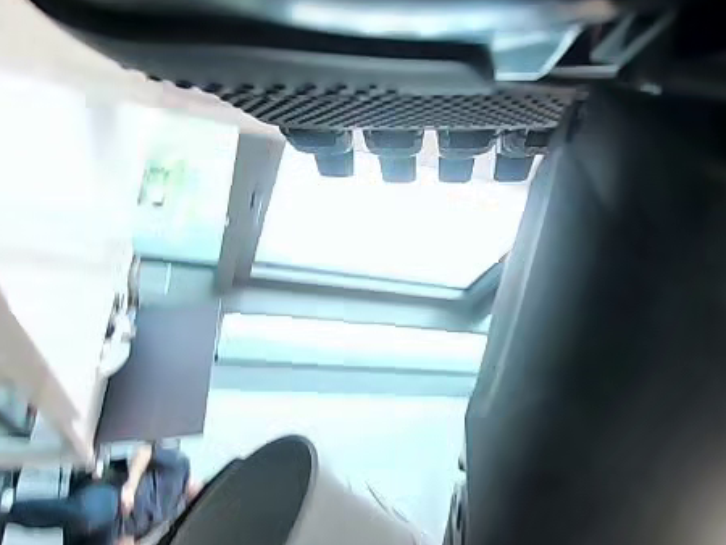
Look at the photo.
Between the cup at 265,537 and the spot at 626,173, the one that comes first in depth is the spot at 626,173.
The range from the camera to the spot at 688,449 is 2 inches.
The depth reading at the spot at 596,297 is 2 inches.
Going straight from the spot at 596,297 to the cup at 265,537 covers 4 inches.
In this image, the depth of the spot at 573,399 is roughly 2 inches.
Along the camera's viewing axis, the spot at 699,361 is 2 inches out.
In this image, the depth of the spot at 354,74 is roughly 2 inches.
